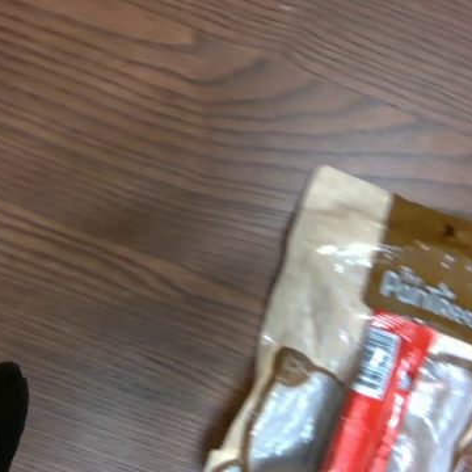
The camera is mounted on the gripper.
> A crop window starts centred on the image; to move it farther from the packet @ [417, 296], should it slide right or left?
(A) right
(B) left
(B) left
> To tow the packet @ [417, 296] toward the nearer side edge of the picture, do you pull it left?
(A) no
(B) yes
(A) no
